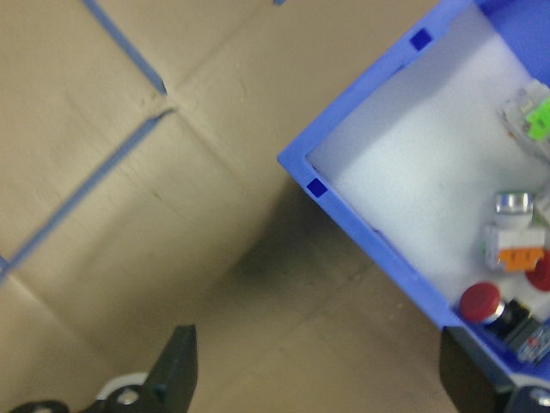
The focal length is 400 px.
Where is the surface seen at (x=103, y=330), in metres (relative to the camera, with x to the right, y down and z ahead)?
(-0.190, 0.134, 0.431)

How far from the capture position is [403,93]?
1.182 ft

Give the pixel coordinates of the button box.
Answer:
(387, 232)

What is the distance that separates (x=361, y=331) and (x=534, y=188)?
0.218 metres

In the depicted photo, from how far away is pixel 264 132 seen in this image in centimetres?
39.4

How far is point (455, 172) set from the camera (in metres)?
0.369

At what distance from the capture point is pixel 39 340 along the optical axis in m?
0.435

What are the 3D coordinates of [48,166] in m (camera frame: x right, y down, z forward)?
(-0.235, -0.041, 0.406)

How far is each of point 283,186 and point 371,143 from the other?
0.096 meters

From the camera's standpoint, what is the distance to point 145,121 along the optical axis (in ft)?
1.300

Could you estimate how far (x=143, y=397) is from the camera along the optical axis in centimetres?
10.4

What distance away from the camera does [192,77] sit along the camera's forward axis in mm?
388

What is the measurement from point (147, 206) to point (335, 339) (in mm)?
242

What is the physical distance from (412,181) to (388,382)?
0.220 m

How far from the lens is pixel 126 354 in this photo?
43.4cm
